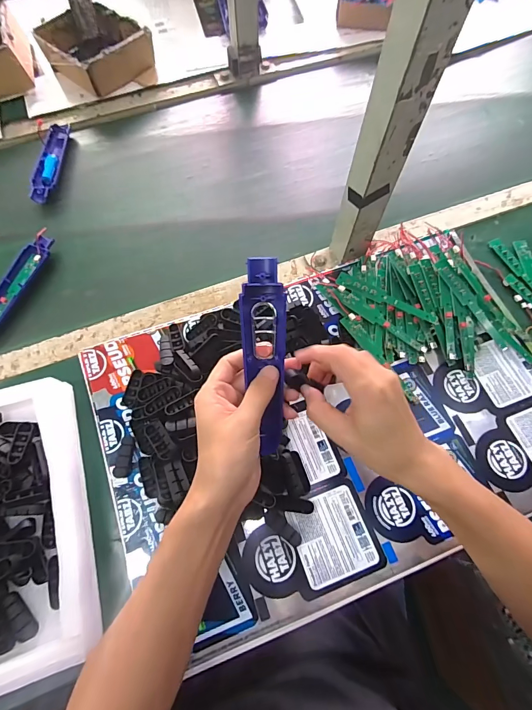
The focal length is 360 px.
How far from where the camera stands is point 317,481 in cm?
41.3

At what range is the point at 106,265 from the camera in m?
0.53

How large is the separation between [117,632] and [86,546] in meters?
0.12

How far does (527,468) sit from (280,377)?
0.32 m

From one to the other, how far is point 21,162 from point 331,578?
0.78m

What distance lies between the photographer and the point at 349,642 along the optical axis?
1.460ft

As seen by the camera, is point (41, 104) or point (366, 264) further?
point (41, 104)

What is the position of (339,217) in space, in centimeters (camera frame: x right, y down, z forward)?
(9.9, -18.5, 47.9)

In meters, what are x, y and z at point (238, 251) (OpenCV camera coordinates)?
(-0.042, -0.155, 0.534)

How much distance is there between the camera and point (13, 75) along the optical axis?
24.89 inches

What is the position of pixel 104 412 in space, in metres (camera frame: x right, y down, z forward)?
(-0.201, 0.071, 0.443)

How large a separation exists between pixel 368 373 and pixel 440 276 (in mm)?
268

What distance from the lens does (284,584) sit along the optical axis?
37.4 centimetres

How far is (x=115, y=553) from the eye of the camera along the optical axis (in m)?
0.40

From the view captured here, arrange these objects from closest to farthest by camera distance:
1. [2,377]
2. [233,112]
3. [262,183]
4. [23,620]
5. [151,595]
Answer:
[151,595] < [23,620] < [2,377] < [262,183] < [233,112]

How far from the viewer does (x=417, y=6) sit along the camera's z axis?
0.25m

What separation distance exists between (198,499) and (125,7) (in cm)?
104.1

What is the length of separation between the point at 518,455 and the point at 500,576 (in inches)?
6.55

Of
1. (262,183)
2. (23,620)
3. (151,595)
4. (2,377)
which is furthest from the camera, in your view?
(262,183)

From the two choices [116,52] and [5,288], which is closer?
[5,288]

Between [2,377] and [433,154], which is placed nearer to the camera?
[2,377]

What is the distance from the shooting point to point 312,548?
38.5 centimetres

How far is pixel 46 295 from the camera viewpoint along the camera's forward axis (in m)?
0.52
